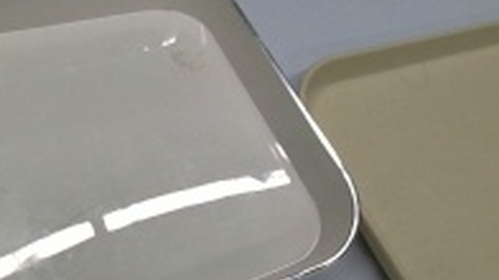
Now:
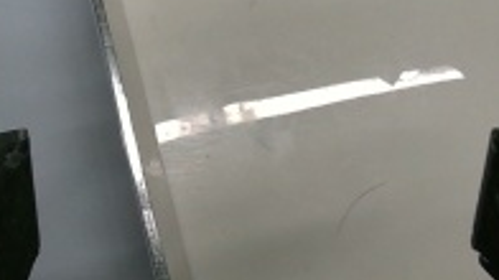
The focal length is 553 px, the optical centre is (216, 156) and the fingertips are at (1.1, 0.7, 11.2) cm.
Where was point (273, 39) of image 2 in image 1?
[15, 116]
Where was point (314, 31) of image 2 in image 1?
[47, 109]
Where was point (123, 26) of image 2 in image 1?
out of view
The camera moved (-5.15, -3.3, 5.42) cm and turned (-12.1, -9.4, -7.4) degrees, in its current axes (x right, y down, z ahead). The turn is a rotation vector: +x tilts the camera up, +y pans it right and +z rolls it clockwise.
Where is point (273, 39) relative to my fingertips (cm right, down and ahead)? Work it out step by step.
In image 1: (15, 116)
Lens distortion: small
Without the rotation = (15, 116) rotated by (12.1, 9.4, 7.4) degrees = (121, -21)
Shift in x = 121 − 273 = -152 px
Pixels from centre = 121 − 216 = -95 px
Depth = (focal length × move right − pixels from centre × move ahead) ÷ shift = (553 × (-5.15) − (-95) × 5.42) ÷ (-152) = (-2847.95 − (-514.9)) ÷ (-152) = -2333.05 ÷ (-152) = 15.3 cm
Right of the camera = (x − centre x) × depth ÷ focal length = (273 − 216) × 15.3 ÷ 553 = 1.6 cm
Down from the camera = (y − centre y) × depth ÷ focal length = (39 − 156) × 15.3 ÷ 553 = -3.2 cm
Offset = (right, down, depth) − fingertips = (1.6, -3.2, 15.3) − (1.1, 0.7, 11.2) = (0.5, -3.9, 4.1) cm
If I closed now, would that point be between the fingertips? no
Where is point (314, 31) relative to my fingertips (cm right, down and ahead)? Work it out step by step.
In image 1: (47, 109)
Lens distortion: small
Without the rotation = (47, 109) rotated by (12.1, 9.4, 7.4) degrees = (152, -25)
Shift in x = 152 − 314 = -162 px
Pixels from centre = 152 − 216 = -64 px
Depth = (focal length × move right − pixels from centre × move ahead) ÷ shift = (553 × (-5.15) − (-64) × 5.42) ÷ (-162) = (-2847.95 − (-346.88)) ÷ (-162) = -2501.07 ÷ (-162) = 15.4 cm
Right of the camera = (x − centre x) × depth ÷ focal length = (314 − 216) × 15.4 ÷ 553 = 2.7 cm
Down from the camera = (y − centre y) × depth ÷ focal length = (31 − 156) × 15.4 ÷ 553 = -3.5 cm
Offset = (right, down, depth) − fingertips = (2.7, -3.5, 15.4) − (1.1, 0.7, 11.2) = (1.6, -4.2, 4.2) cm
If I closed now, would that point be between the fingertips? no
